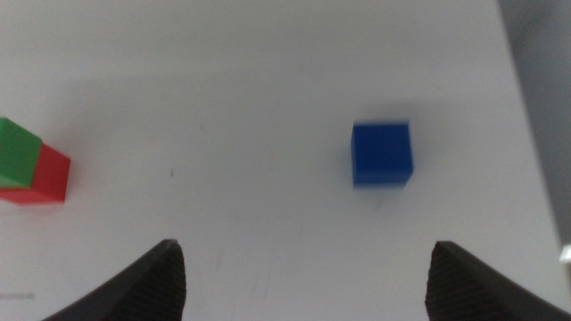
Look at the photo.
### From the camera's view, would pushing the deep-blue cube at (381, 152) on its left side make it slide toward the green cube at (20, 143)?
no

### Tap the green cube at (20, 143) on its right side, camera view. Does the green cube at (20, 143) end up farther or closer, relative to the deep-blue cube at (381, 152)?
farther

